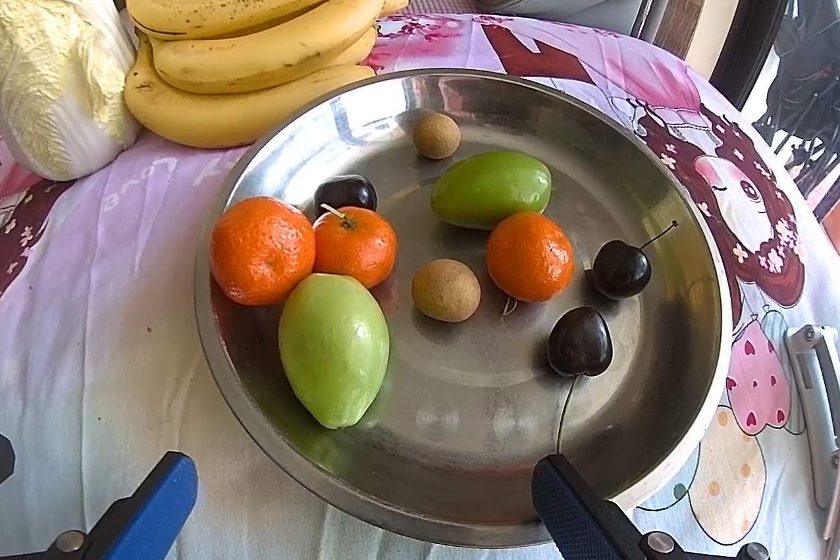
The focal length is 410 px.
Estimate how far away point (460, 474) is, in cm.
13.8
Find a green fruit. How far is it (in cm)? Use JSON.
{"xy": [333, 334], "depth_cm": 13.3}
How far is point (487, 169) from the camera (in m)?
0.160
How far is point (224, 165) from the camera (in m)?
0.223
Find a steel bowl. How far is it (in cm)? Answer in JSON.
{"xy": [439, 459], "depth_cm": 14.3}
